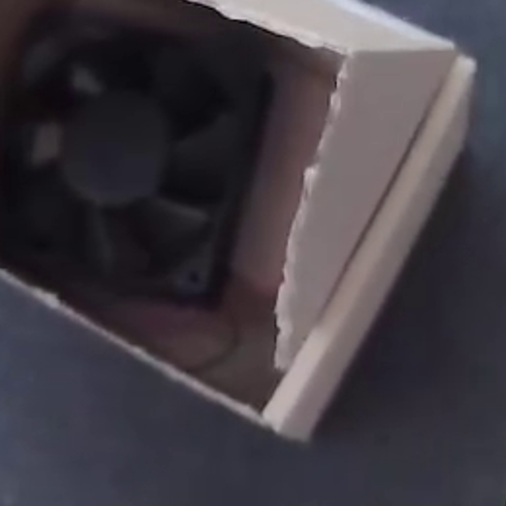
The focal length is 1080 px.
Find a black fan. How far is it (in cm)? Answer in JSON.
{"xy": [137, 123], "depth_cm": 38.4}
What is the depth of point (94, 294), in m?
0.398
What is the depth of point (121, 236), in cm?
39.1
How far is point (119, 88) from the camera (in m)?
0.399
